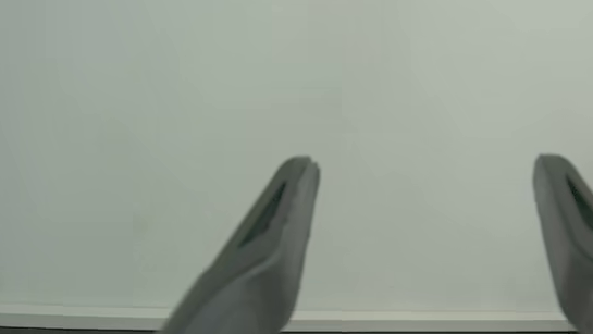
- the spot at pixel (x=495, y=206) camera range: 64 cm
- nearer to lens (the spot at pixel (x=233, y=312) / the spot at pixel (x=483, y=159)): The spot at pixel (x=233, y=312)
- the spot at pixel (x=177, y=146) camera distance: 60 cm
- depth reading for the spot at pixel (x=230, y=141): 60 cm
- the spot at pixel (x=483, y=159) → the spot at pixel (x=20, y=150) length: 49 cm
